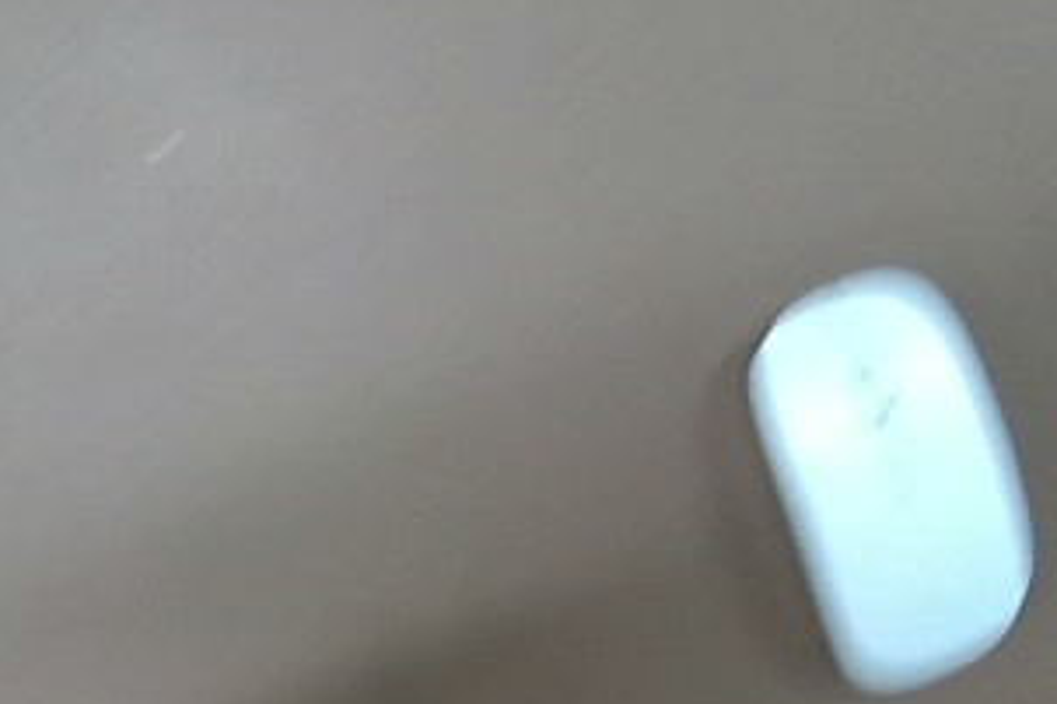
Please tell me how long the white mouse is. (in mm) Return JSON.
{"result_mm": 118}
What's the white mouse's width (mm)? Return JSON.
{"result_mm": 62}
